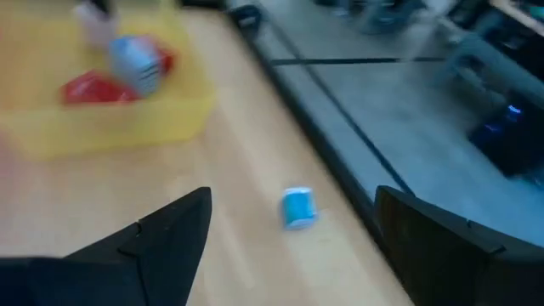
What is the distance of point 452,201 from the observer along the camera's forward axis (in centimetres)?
169.5

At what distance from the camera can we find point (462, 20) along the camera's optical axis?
3.102m

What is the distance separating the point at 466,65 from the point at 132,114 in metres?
3.148

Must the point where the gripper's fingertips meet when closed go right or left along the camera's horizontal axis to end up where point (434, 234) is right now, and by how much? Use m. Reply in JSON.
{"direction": "right", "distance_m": 0.034}

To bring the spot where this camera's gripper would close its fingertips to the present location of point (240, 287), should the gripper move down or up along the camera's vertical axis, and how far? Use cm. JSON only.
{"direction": "down", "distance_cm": 10.0}

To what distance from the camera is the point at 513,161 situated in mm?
2027

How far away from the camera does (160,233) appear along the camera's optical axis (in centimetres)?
6.7

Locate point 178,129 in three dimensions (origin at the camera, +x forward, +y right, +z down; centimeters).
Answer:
(30.1, -10.1, -2.5)

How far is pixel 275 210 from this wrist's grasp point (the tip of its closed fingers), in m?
0.197

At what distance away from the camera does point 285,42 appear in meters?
2.242

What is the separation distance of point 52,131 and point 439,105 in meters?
2.797

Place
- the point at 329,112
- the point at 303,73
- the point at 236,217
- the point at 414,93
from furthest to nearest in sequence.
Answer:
the point at 414,93 → the point at 303,73 → the point at 329,112 → the point at 236,217

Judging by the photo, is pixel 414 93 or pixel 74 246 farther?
pixel 414 93

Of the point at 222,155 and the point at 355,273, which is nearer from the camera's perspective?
the point at 355,273

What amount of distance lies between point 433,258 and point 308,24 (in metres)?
2.810

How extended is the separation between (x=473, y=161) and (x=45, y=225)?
2.507m

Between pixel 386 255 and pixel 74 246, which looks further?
pixel 386 255

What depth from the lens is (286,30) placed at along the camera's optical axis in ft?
7.800

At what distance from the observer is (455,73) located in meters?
2.828

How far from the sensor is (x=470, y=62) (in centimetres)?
256.5

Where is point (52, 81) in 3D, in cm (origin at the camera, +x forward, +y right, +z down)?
(31.0, -24.8, -8.0)

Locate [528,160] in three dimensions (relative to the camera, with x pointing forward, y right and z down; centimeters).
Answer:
(195.7, 184.0, 5.9)

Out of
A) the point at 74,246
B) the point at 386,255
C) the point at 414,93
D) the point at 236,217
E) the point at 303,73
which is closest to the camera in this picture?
the point at 74,246

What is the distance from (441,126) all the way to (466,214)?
2.752 ft

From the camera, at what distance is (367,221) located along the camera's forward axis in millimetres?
323

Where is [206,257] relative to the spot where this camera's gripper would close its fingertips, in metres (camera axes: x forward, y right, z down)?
(0.138, -0.069, 0.076)

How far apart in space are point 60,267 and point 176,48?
38.4 cm
